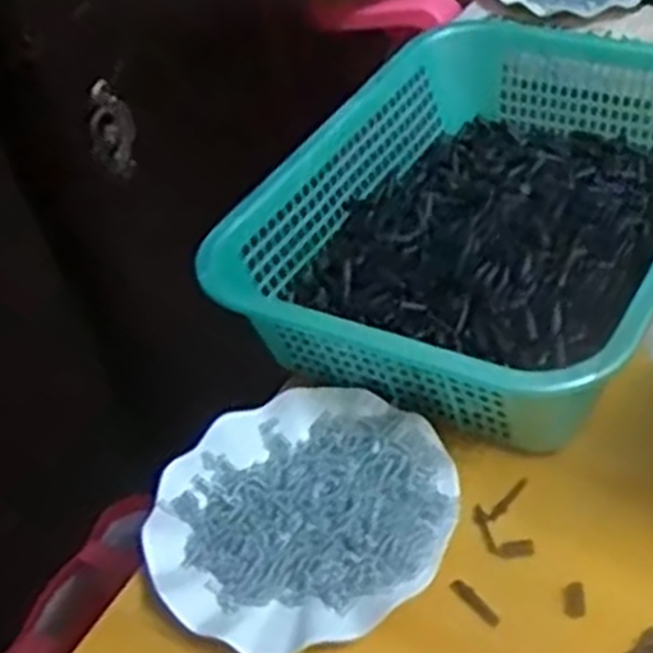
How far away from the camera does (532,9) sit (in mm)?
1026

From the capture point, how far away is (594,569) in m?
0.560

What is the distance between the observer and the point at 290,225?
733mm

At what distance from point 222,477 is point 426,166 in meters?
0.335

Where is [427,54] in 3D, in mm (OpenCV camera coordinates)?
(84, -226, 831)

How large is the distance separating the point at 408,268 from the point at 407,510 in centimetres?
18.5

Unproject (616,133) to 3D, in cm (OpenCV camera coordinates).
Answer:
(24.3, -16.2, 82.1)

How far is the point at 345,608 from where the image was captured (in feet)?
1.812

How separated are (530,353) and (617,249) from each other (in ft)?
0.350

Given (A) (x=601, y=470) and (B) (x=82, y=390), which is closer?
(A) (x=601, y=470)

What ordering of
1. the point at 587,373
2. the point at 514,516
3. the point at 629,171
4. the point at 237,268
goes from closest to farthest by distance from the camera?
the point at 587,373 < the point at 514,516 < the point at 237,268 < the point at 629,171

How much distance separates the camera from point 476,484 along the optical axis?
0.610 m

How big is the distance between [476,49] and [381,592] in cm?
48.3

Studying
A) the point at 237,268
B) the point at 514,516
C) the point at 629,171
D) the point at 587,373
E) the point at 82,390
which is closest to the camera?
the point at 587,373

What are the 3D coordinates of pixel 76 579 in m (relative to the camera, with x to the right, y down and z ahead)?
(-0.229, 0.234, 0.960)

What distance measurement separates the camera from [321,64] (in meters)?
1.133

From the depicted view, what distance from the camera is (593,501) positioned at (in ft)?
1.945

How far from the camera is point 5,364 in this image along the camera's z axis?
0.916 m

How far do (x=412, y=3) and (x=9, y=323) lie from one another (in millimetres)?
540

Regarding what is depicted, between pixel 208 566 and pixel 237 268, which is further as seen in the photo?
pixel 237 268

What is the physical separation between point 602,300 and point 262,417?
0.233 metres

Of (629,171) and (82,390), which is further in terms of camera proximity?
(82,390)

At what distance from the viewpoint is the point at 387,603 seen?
0.547 metres
